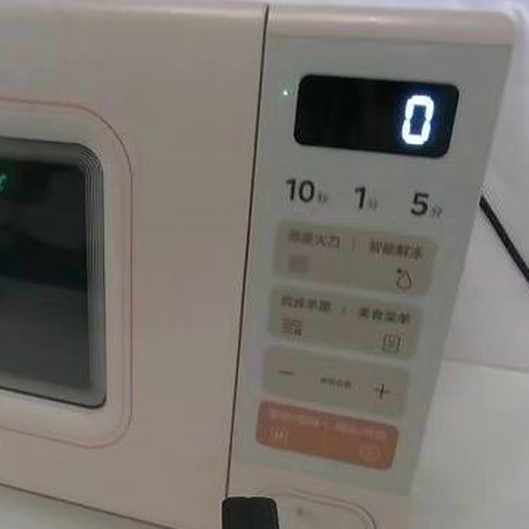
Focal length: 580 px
What's the span of the button seen at (310, 376) along its longest direction? In inches, please. Digits only.
2.3
